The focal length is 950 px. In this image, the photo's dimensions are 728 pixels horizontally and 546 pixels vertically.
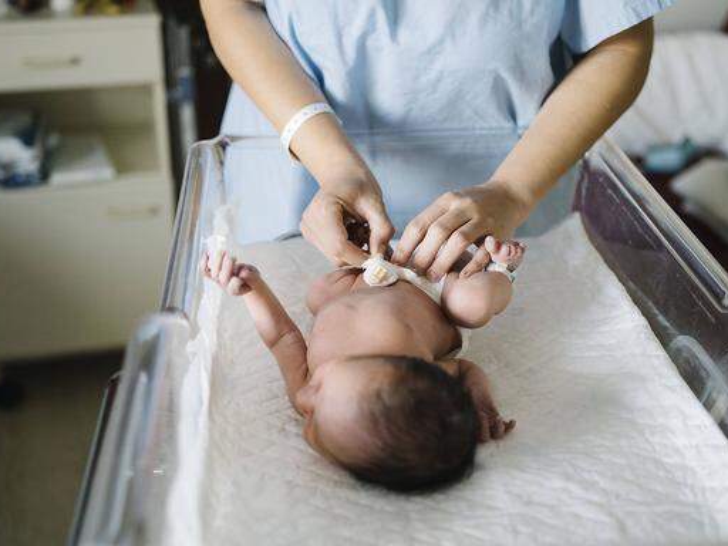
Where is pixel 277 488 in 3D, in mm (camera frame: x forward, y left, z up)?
(829, 75, -188)

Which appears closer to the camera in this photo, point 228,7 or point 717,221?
point 228,7

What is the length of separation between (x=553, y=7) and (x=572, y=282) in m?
0.33

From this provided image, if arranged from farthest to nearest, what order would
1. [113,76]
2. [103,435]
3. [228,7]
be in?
1. [113,76]
2. [228,7]
3. [103,435]

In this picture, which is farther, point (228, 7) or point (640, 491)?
point (228, 7)

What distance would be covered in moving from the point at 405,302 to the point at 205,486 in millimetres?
311

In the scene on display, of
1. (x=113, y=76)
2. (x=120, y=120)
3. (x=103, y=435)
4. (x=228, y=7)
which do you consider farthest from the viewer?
(x=120, y=120)

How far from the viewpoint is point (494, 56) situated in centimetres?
108

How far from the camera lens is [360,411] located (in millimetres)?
835

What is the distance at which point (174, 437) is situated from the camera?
0.82m

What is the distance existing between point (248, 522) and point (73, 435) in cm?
136

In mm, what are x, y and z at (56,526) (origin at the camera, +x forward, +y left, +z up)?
(1786, 575, -475)

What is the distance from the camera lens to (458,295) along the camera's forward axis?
1009 mm

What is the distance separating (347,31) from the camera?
1.08m

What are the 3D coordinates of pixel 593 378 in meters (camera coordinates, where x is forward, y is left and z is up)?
(1.00, -0.24, -0.11)

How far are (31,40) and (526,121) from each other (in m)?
1.10

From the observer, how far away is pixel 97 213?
2.01 metres

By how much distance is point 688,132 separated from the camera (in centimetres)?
234

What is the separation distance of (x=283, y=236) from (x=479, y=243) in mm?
310

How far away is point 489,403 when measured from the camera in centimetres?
94

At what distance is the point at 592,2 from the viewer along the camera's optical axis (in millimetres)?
1068

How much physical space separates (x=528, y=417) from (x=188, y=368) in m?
0.34

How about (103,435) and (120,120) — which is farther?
(120,120)
